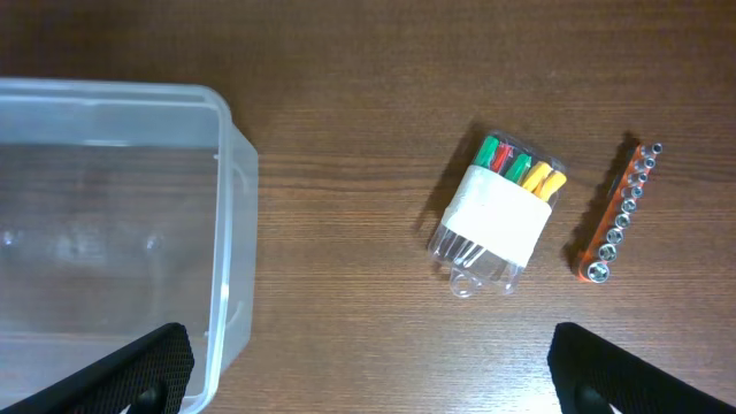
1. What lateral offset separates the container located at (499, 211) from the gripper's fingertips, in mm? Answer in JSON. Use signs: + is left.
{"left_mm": -99}
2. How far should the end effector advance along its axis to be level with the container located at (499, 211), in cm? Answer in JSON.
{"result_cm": 17.9}
